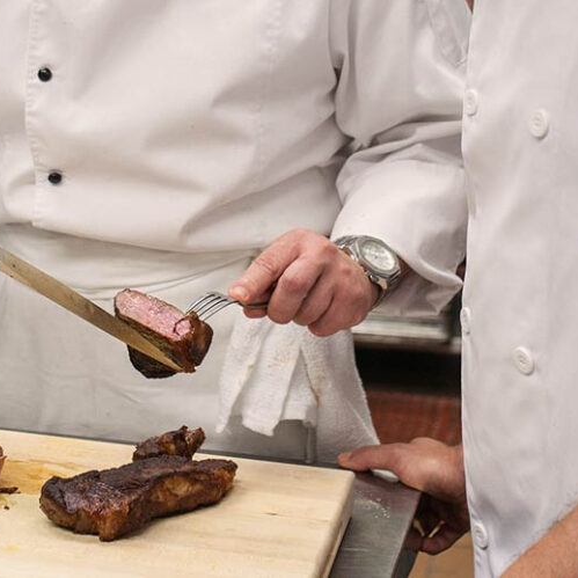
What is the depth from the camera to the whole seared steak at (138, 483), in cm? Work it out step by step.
Edge pixels: (52, 524), (232, 461)
True size parallel to the image plane ~ 20.2 cm
Size in pixels = sqrt((232 - 52)**2 + (524 - 461)**2) = 191 px
Focal length ~ 1310 px
Distance = focal length * true size / size in pixels = 1310 * 20.2 / 191 = 138.5 cm
